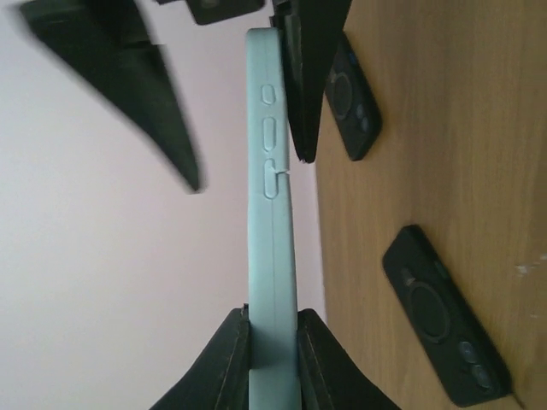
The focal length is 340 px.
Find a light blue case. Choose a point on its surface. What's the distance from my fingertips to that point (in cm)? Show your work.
Where the fingertips would meet: at (274, 328), depth ≈ 9.5 cm
Light blue case: at (276, 326), depth ≈ 7.9 cm
Forward = object depth - fingertip depth = 7.9 - 9.5 = -1.6 cm
Right of the fingertips ≈ 0.0 cm
Down from the fingertips ≈ -0.6 cm
Total distance = √(forward² + right² + down²) = √((-1.6)² + 0.0² + (-0.6)²) = 1.7 cm
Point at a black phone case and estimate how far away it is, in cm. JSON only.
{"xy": [472, 371], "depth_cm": 25.8}
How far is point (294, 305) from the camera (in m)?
0.080
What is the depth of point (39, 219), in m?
0.486
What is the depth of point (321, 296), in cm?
62.6
